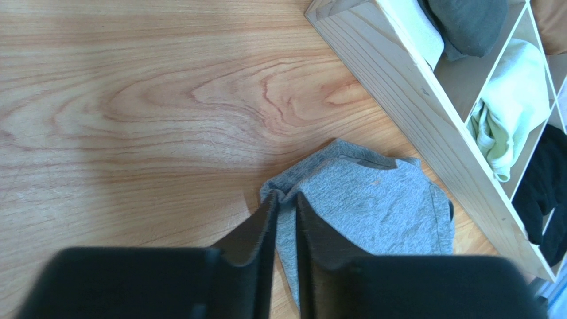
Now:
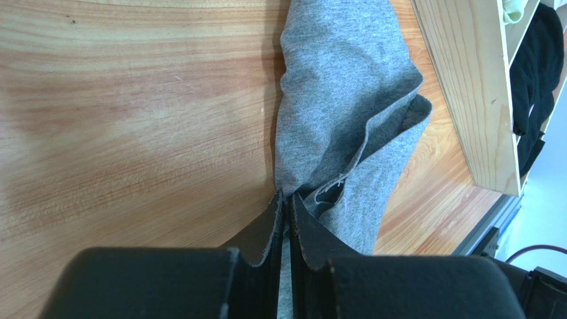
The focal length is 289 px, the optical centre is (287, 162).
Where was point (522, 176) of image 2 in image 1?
[553, 268]
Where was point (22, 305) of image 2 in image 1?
out of view
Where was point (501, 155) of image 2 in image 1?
[525, 252]
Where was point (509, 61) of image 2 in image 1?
[509, 197]
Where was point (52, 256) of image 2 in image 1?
out of view
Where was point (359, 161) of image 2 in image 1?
hidden
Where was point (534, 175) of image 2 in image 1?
out of view
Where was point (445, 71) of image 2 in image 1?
[457, 193]
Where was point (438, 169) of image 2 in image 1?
hidden
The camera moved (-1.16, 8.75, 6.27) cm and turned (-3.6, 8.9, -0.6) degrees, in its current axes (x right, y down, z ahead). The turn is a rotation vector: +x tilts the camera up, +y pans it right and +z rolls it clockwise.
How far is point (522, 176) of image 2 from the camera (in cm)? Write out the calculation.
In image 1: (553, 268)
Lens distortion: small
With the camera's turn undone = (553, 268) rotated by (3.6, -8.9, 0.6) degrees = (475, 239)
Parallax in y = 239 − 176 = 63 px
Pixels from centre = 239 − 162 = 77 px
Depth = (focal length × move down − pixels from centre × move ahead) / parallax = (289 × 8.75 − 77 × 6.27) / 63 = (2528.75 − 482.79) / 63 = 2045.96 / 63 = 32.5 cm
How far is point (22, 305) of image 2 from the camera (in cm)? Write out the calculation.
In image 1: out of view, so can't triangulate
Depth by eye ≈ 9.1 cm
